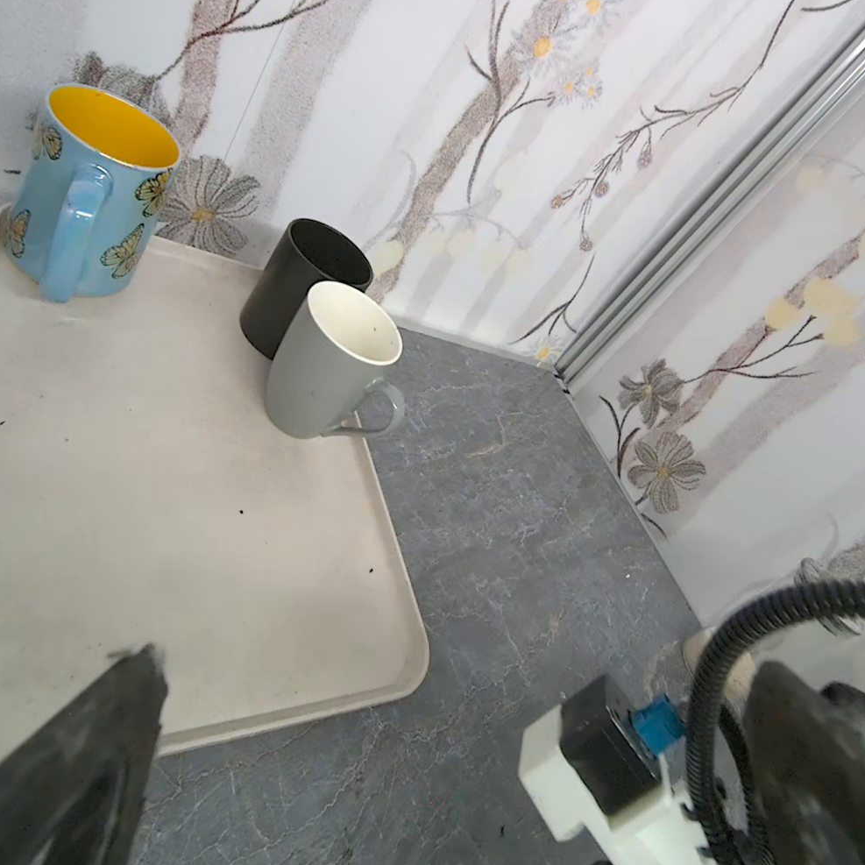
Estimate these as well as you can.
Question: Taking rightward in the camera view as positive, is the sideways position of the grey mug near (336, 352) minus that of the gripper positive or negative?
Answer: negative

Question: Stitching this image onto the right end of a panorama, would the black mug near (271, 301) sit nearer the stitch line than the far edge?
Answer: yes

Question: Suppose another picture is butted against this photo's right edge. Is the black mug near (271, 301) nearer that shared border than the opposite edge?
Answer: no

